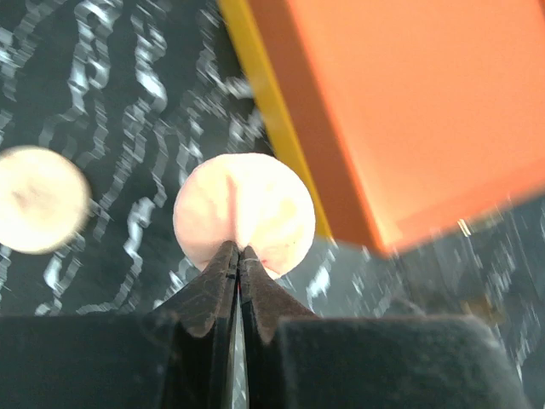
> Determine whether the surface at (x=519, y=377) is located at a distance greater than 300 millimeters from the camera.
Options: No | Yes
Yes
> Determine whether the surface at (x=527, y=284) is located at a distance greater than 200 millimeters from the camera.
Options: No | Yes
Yes
> Determine whether the surface at (x=196, y=198) is located at a distance greater than 200 millimeters from the camera.
Options: Yes | No
No
> Determine whether the surface at (x=450, y=308) is located at a distance greater than 800 millimeters from the camera.
Options: Yes | No
No
> Determine whether the surface at (x=263, y=286) is located at a distance greater than 200 millimeters from the camera.
Options: No | Yes
No
> Determine whether the surface at (x=76, y=175) is located at a distance greater than 700 millimeters from the camera.
Options: No | Yes
No
